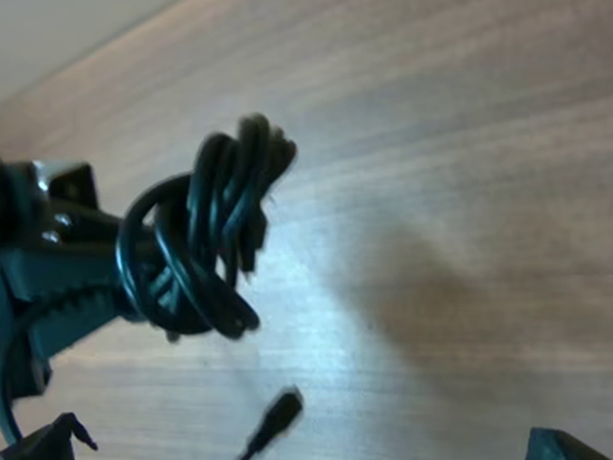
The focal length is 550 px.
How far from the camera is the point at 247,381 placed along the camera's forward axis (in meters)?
0.426

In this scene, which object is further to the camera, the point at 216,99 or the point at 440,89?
the point at 216,99

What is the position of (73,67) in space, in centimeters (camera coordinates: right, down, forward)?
(-30.0, -21.0, 71.7)

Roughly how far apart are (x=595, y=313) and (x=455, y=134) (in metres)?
0.142

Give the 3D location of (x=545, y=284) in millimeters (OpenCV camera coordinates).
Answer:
(136, 31, 310)

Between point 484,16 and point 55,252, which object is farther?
point 484,16

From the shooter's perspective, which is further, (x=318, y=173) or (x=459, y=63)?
(x=318, y=173)

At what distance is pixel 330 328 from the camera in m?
0.391

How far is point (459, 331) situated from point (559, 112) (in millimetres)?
143

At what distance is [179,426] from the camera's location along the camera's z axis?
45.9 cm

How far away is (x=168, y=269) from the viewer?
0.171 m

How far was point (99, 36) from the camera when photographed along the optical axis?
0.669m

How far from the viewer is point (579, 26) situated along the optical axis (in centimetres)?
33.2

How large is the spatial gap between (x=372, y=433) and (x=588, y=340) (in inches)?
5.68

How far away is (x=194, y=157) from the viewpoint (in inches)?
20.75

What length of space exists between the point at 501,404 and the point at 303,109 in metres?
0.270

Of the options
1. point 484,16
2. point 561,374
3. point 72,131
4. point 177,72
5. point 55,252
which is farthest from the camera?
point 72,131

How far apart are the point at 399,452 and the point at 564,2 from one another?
29.6cm

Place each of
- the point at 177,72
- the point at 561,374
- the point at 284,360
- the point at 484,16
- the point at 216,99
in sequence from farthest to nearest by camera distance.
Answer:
the point at 177,72 > the point at 216,99 > the point at 284,360 > the point at 484,16 > the point at 561,374

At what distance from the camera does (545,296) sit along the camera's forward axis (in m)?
0.308

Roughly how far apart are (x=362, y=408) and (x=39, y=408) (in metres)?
0.416

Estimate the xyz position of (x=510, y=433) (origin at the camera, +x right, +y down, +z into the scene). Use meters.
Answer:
(0.114, 0.114, 0.303)

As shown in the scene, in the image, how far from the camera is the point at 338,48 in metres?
0.445
